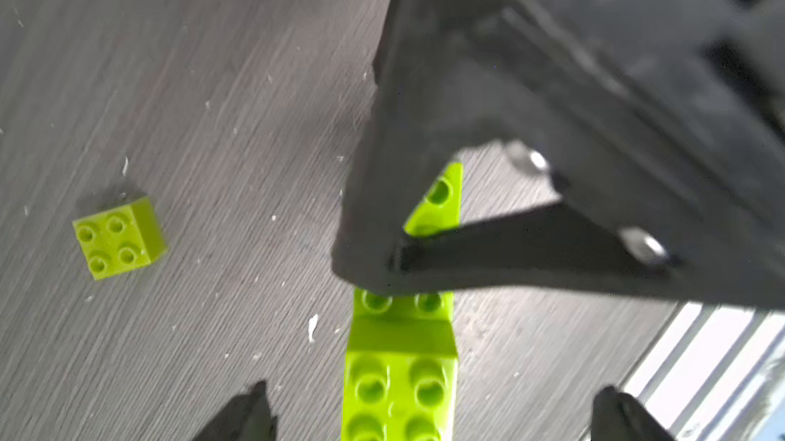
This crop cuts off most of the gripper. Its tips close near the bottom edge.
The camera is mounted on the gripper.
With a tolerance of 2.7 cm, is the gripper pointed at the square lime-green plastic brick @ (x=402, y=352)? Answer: yep
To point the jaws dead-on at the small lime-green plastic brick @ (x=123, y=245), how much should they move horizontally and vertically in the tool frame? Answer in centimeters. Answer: left 15.6 cm, then down 6.4 cm
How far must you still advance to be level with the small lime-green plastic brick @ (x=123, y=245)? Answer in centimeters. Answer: approximately 14.0 cm
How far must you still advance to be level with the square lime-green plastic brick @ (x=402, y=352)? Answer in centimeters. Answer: approximately 2.9 cm
